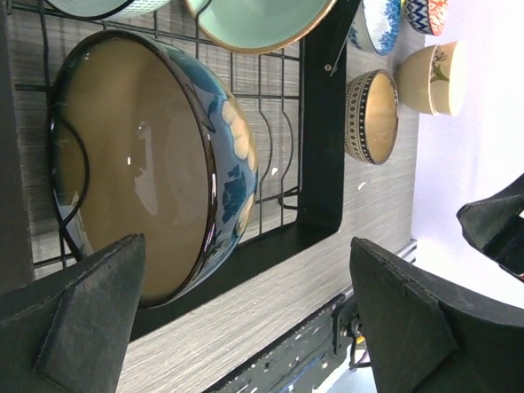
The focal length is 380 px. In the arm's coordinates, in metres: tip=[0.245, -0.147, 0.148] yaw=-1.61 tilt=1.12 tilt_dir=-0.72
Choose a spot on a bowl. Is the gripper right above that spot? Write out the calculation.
Bowl: pixel (162, 184)
Going straight down, the gripper lands at: (233, 237)
Offset right in the image ~ -0.012 m
Offset up in the image ~ 0.021 m
Image right, in the arm's axes = (cos(yaw), sin(yaw)) = (cos(-1.61), sin(-1.61)) = (-0.039, -0.999)
Image up, in the arm's axes = (-sin(yaw), cos(yaw)) = (0.999, -0.039)
Move = offset right * image right + offset up * image up = -0.012 * (-0.039, -0.999) + 0.021 * (0.999, -0.039) = (0.021, 0.011) m
Goal = tip + move = (0.245, -0.147) + (0.021, 0.011) = (0.266, -0.136) m
Length of the move = sqrt(0.021**2 + 0.011**2) = 0.024 m
Lined up (within 0.02 m)? 0.024 >= 0.02, so no
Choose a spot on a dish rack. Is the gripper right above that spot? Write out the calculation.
Dish rack: pixel (293, 108)
Going straight down, the gripper lands at: (233, 237)
Offset right in the image ~ 0.211 m
Offset up in the image ~ 0.077 m
Image right, in the arm's axes = (cos(yaw), sin(yaw)) = (cos(-1.61), sin(-1.61)) = (-0.039, -0.999)
Image up, in the arm's axes = (-sin(yaw), cos(yaw)) = (0.999, -0.039)
Move = offset right * image right + offset up * image up = 0.211 * (-0.039, -0.999) + 0.077 * (0.999, -0.039) = (0.069, -0.214) m
Goal = tip + move = (0.245, -0.147) + (0.069, -0.214) = (0.314, -0.361) m
Length of the move = sqrt(0.069**2 + (-0.214)**2) = 0.225 m
Lined up (within 0.02 m)? 0.225 >= 0.02, so no
